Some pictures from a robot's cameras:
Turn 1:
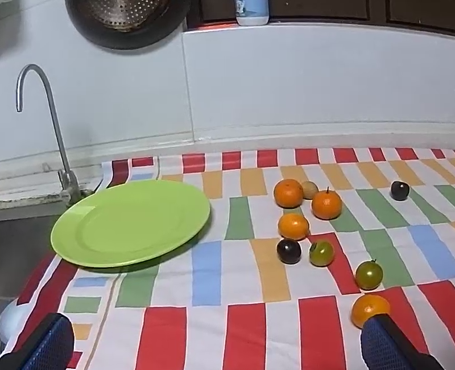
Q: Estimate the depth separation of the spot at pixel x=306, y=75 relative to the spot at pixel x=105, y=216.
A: 118mm
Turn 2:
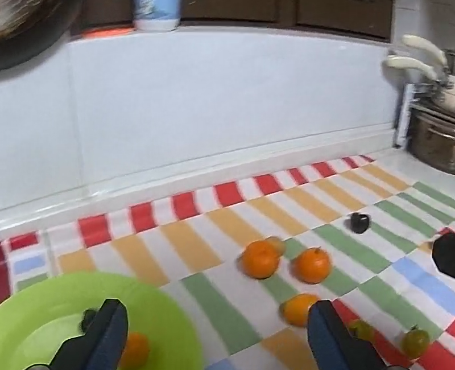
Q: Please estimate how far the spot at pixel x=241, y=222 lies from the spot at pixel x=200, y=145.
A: 131mm
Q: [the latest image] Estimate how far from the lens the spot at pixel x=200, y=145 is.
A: 514mm
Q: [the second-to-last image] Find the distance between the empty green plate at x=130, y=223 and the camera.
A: 464mm
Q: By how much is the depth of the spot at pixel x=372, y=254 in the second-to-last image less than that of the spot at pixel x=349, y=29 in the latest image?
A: 315mm
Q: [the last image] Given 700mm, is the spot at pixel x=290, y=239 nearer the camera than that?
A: yes
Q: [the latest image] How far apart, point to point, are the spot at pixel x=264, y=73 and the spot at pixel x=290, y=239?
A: 258mm
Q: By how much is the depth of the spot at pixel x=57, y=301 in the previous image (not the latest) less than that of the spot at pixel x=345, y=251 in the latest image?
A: 92mm
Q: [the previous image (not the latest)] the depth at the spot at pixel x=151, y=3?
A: 502mm
